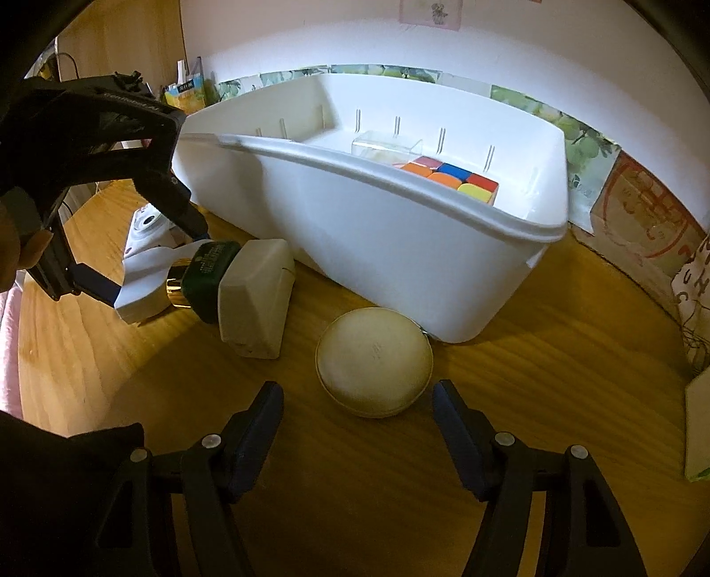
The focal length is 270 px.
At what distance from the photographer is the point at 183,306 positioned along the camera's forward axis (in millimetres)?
134

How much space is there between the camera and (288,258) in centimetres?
14.0

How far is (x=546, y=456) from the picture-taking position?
6.1 cm

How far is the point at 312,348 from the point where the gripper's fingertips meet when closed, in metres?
0.033

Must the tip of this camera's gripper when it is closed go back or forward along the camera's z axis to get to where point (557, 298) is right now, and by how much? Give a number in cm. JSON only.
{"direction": "forward", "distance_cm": 2.7}

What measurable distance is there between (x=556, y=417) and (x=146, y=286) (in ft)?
0.844

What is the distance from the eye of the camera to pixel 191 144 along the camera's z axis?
0.435 ft

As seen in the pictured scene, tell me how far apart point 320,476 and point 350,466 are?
0.046 feet

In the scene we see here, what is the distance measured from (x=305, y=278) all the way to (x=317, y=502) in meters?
0.123

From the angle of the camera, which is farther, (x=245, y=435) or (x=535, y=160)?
(x=535, y=160)

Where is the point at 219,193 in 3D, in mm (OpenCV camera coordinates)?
(-100, -86, 164)

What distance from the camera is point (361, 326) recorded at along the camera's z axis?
0.420 ft

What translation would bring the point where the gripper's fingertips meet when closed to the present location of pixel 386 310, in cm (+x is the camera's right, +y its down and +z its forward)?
(1.2, -3.8, 0.7)

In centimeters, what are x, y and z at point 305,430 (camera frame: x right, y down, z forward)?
(-2.4, 5.3, 11.5)

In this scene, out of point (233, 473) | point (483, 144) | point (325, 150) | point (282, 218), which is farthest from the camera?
point (483, 144)

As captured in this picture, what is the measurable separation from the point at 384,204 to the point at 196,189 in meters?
0.193

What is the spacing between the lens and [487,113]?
0.199 meters

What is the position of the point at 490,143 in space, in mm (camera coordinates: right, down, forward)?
(136, -177, 222)

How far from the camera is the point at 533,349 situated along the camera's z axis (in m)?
0.135

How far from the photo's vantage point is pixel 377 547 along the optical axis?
0.084 meters

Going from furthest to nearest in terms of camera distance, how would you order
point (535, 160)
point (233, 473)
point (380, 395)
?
point (535, 160)
point (380, 395)
point (233, 473)

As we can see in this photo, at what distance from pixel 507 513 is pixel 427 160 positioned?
0.172m

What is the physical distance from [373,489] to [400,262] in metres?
0.096

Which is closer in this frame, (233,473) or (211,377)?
(233,473)

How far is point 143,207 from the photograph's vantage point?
7.87 inches

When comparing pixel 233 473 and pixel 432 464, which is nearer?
pixel 233 473

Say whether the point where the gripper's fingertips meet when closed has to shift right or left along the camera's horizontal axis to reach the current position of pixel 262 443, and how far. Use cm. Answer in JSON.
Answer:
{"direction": "left", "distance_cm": 3.6}
